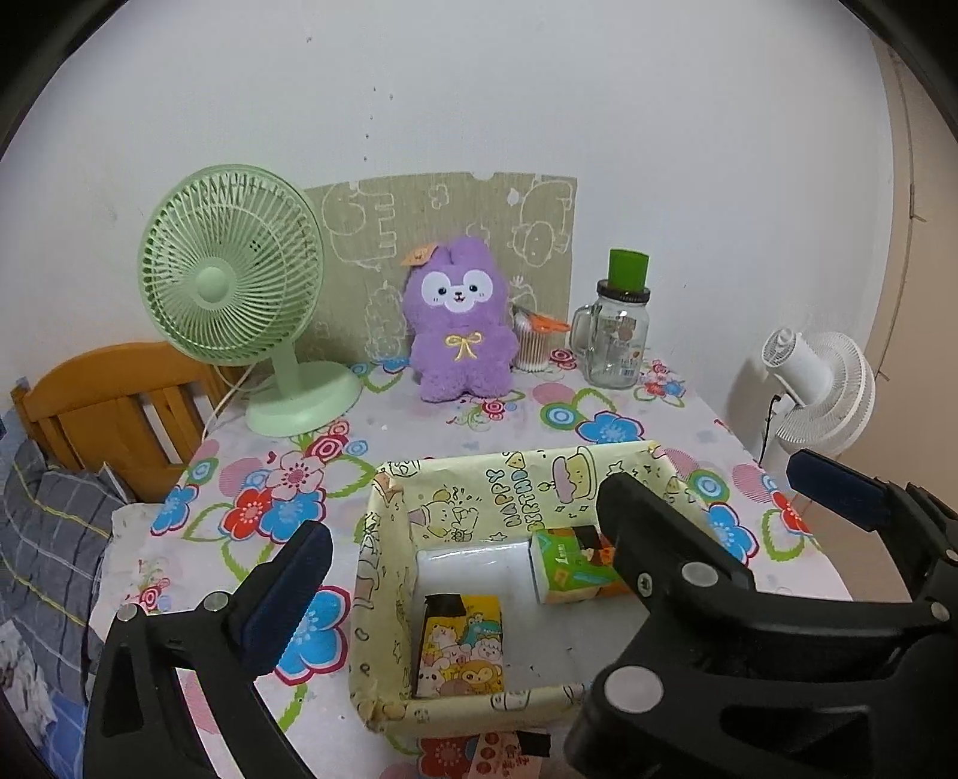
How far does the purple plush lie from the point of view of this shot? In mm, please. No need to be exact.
436 mm

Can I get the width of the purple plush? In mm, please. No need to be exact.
119 mm

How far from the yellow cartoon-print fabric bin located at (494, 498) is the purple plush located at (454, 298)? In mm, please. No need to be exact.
282 mm

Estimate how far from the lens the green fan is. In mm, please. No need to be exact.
244 mm

